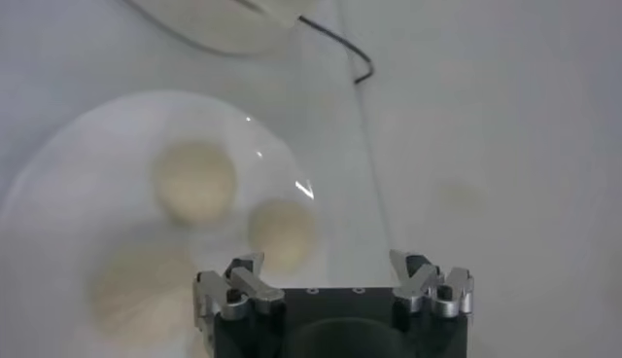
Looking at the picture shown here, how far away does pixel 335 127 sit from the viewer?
21.16 inches

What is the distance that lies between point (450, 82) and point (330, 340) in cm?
50.6

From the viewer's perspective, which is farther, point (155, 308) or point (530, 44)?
point (530, 44)

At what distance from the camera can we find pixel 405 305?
0.492ft

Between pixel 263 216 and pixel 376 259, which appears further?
pixel 376 259

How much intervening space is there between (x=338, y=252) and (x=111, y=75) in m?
0.348

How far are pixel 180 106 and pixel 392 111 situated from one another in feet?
1.288

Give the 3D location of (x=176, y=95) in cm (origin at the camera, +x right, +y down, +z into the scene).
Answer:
(-13.2, -8.6, 30.8)

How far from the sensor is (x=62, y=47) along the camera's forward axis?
27.2 cm

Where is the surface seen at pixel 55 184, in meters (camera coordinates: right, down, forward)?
(-0.191, 0.000, 0.235)

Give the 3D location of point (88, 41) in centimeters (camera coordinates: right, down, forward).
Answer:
(-20.4, -13.0, 28.8)

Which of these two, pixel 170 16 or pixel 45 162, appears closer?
pixel 45 162

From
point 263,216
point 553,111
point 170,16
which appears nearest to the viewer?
point 170,16

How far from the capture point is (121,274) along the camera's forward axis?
0.259 metres

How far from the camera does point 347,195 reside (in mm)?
519

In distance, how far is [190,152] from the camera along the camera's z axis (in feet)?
1.055

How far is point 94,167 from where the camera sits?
25.6 centimetres

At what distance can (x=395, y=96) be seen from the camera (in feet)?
1.907

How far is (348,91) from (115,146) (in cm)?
42.5

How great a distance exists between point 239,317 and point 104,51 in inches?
11.35

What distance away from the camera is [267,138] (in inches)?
15.03

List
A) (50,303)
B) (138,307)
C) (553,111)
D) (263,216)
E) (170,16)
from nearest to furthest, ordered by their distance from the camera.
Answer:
1. (50,303)
2. (138,307)
3. (170,16)
4. (263,216)
5. (553,111)

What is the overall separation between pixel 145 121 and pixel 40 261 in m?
0.134
